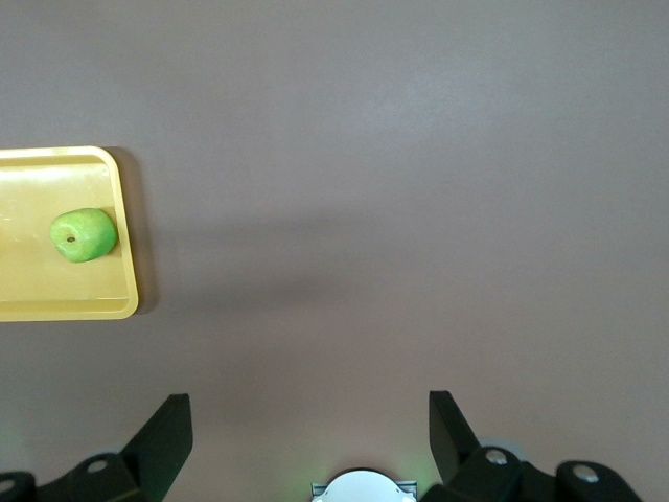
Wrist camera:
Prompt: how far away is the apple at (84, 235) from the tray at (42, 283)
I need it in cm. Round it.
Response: 18 cm

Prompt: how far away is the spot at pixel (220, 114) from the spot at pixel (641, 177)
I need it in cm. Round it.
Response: 61 cm

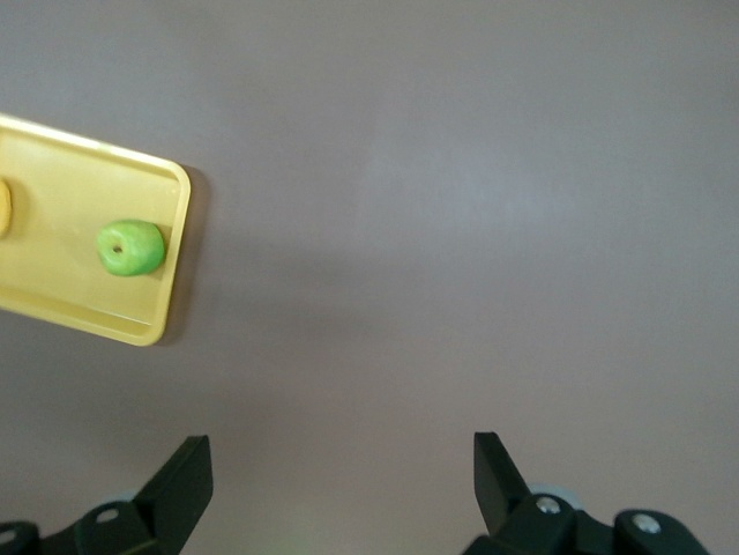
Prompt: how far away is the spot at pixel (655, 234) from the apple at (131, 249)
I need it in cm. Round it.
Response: 68 cm

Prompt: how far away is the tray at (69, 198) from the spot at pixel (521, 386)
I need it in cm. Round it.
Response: 70 cm

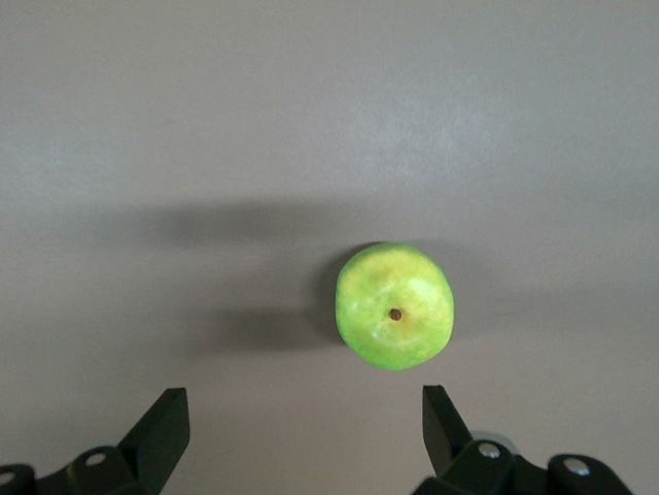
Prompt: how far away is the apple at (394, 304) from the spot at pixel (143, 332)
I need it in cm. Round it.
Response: 20 cm

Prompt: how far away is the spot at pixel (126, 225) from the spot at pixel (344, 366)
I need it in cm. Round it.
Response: 20 cm

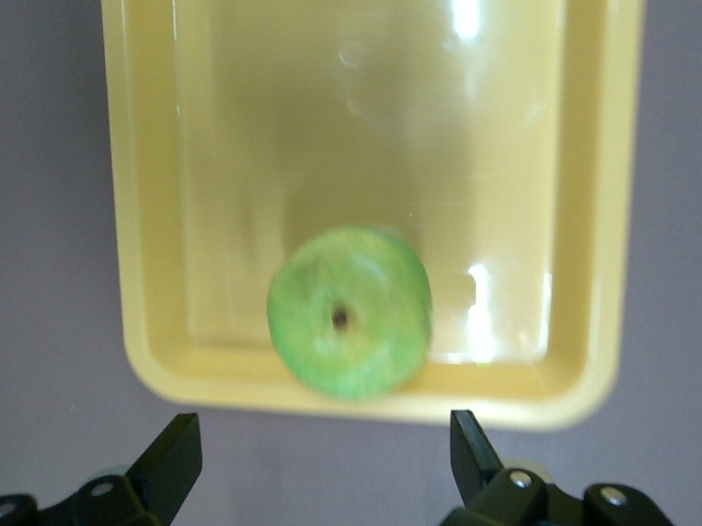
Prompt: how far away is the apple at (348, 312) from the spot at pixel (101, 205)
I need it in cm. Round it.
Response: 20 cm

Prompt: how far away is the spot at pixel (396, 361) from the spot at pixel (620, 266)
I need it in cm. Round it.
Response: 12 cm

